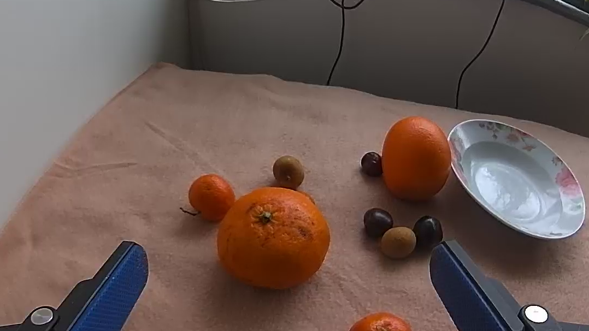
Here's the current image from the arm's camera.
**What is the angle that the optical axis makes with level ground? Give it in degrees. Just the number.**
41

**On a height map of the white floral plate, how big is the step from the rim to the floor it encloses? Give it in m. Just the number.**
0.027

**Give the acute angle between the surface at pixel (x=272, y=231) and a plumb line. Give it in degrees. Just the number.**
76

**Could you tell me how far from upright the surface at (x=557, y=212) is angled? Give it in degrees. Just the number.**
58

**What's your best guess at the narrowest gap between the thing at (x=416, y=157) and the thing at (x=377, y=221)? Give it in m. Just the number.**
0.026

